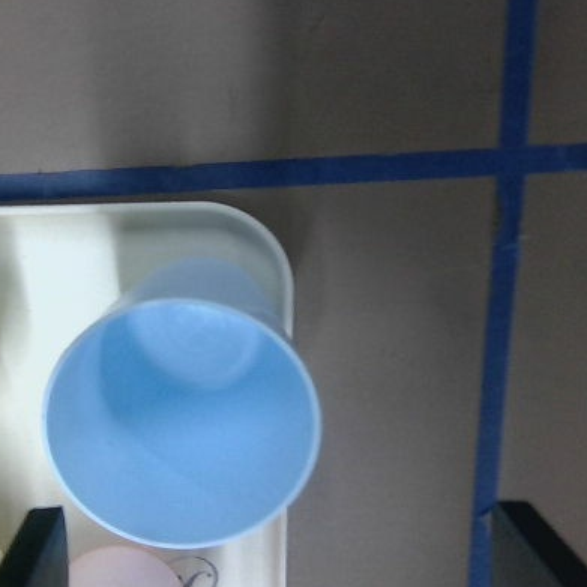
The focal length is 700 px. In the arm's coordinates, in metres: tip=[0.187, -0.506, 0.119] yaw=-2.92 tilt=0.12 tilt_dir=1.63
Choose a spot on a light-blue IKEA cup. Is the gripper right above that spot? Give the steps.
Light-blue IKEA cup: at (180, 410)
Spot straight below the gripper: (260, 360)
Gap right in the picture ~ -0.030 m
Gap up in the picture ~ -0.017 m
Picture right, in the arm's axes = (cos(yaw), sin(yaw)) = (cos(-2.92), sin(-2.92)) = (-0.976, -0.220)
Picture up, in the arm's axes = (-sin(yaw), cos(yaw)) = (0.220, -0.976)
Move = gap right * picture right + gap up * picture up = -0.030 * (-0.976, -0.220) + (-0.017) * (0.220, -0.976) = (0.026, 0.023) m
Goal = tip + move = (0.187, -0.506) + (0.026, 0.023) = (0.213, -0.483) m
Distance to move = sqrt(0.026**2 + 0.023**2) = 0.035 m
Lined up (within 0.02 m)? 0.035 >= 0.02, so no
